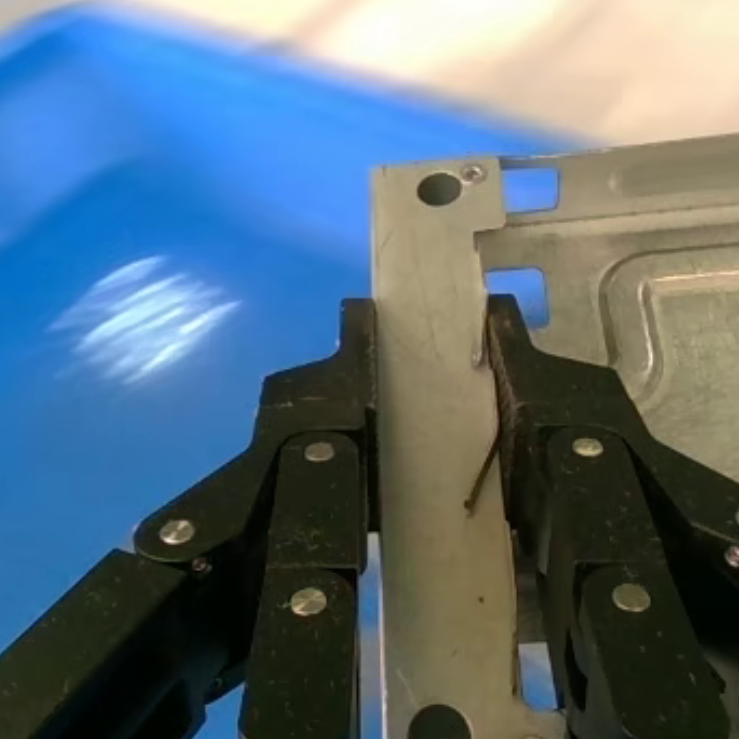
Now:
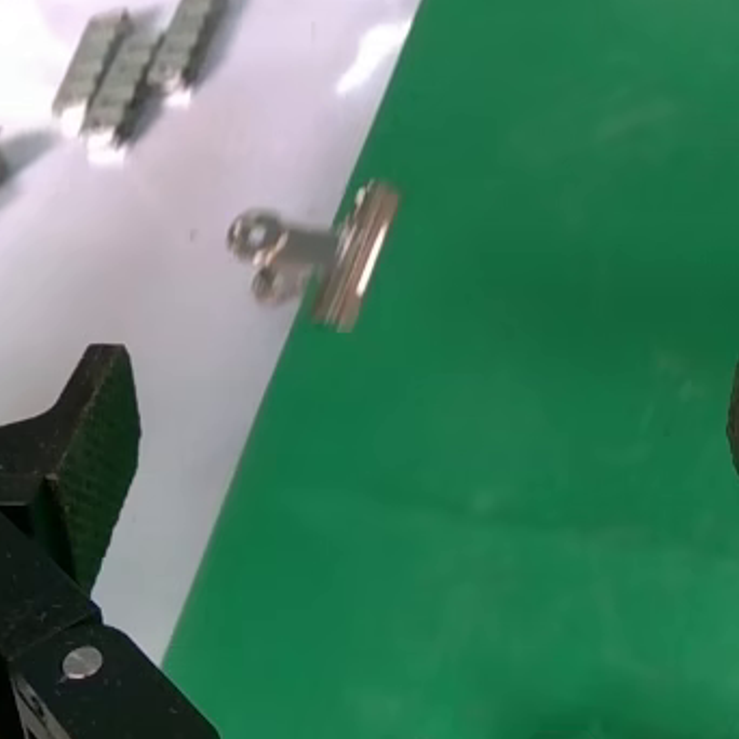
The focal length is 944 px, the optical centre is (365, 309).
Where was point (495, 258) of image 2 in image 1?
out of view
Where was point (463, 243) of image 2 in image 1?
out of view
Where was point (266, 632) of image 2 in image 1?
out of view
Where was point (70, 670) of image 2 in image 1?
on the gripper
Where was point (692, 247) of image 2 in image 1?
out of view
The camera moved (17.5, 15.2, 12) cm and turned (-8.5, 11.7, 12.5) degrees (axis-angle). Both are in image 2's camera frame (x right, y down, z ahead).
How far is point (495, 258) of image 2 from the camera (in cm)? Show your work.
In image 1: out of view, so can't triangulate
Estimated depth ≈ 37.3 cm
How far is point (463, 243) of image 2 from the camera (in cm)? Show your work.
In image 1: out of view, so can't triangulate
Estimated depth ≈ 38.2 cm
